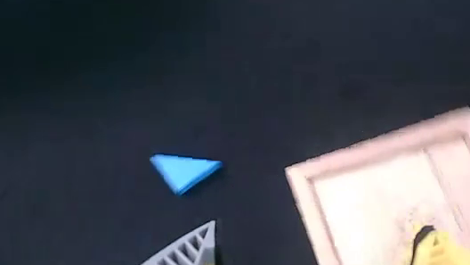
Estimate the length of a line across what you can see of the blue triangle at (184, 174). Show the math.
Real size ≈ 2.6 cm
Edge pixels: (182, 194), (186, 157)
Size in the image = √((186 - 182)² + (194 - 157)²) = 37 px
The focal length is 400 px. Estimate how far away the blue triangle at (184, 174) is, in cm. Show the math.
Depth = focal length · real size / size in the image = 400 · 2.6 / 37 = 28.1 cm
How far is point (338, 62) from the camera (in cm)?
29.3
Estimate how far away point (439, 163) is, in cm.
25.3
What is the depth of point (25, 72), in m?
0.343
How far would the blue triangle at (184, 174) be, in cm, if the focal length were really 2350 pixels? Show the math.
Depth = focal length · real size / size in the image = 2350 · 2.6 / 37 = 165.1 cm
